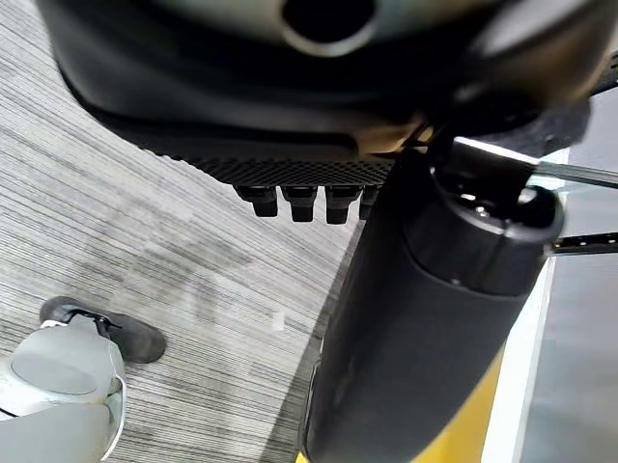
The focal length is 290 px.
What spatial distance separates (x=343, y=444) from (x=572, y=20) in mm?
120

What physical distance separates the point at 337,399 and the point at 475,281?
58mm

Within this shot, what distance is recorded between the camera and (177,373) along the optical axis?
0.523 m

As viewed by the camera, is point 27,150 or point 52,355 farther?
point 27,150

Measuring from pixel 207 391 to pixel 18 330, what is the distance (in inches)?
11.97

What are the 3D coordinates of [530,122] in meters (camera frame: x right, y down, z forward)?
(0.040, -0.023, 0.056)

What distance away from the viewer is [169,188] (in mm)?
545

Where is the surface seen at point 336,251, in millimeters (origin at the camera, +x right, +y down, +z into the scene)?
(33, 26, 739)

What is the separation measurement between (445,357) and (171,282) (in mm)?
554

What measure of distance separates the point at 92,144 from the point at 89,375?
0.402m

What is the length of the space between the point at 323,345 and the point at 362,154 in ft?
0.212

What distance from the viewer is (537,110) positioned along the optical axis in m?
0.053

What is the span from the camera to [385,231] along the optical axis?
0.237 ft

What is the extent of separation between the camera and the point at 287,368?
63.7cm

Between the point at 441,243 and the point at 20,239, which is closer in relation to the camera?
the point at 441,243

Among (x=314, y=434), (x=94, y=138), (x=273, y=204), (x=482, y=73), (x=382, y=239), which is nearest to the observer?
(x=482, y=73)

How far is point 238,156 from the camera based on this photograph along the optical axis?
6.7 cm

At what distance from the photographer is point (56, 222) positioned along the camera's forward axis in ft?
1.483

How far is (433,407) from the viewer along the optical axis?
84 millimetres

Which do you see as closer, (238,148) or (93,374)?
(238,148)

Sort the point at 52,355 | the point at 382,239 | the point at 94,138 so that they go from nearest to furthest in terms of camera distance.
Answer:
the point at 382,239
the point at 52,355
the point at 94,138

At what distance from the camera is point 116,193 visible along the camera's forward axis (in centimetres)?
49.9

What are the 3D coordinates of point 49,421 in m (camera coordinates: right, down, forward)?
(-0.188, 0.124, 0.193)
